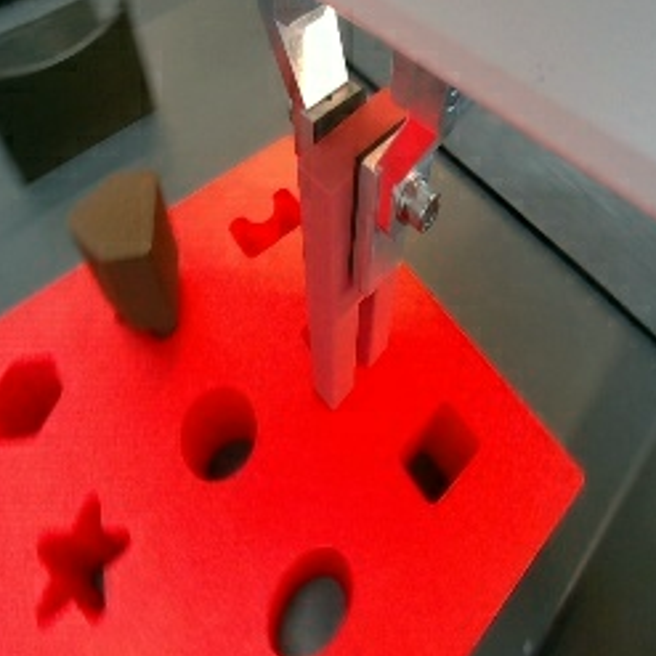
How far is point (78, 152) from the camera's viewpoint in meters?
0.34

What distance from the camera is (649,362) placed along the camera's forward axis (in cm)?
27.2

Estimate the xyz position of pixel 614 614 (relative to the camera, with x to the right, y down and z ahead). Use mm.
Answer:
(144, 109, 209)

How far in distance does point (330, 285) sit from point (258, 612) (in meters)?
0.10

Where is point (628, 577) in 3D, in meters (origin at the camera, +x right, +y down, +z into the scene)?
(0.156, 0.098, 0.216)

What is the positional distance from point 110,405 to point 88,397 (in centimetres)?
1.2

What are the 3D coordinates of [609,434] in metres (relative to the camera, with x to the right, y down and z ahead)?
(0.170, 0.048, 0.250)

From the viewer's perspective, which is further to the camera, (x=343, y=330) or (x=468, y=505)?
(x=468, y=505)

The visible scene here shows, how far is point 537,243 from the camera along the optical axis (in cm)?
31.5

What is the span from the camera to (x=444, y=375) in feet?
0.68

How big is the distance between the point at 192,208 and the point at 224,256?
36 mm

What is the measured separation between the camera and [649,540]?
0.733 ft

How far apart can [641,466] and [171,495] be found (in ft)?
0.85

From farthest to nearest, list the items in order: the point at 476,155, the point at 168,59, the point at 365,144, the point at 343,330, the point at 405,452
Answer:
the point at 168,59
the point at 476,155
the point at 405,452
the point at 343,330
the point at 365,144

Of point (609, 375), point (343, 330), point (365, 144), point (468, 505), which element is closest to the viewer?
point (365, 144)

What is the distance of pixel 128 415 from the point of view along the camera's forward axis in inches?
7.61

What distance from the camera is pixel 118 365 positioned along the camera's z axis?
20.4cm

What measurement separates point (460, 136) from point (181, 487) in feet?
0.96

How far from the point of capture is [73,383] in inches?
7.84

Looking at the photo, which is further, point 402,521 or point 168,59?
point 168,59

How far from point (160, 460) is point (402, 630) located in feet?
0.38

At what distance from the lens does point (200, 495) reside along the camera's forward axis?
17.9 cm

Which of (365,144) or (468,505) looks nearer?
(365,144)
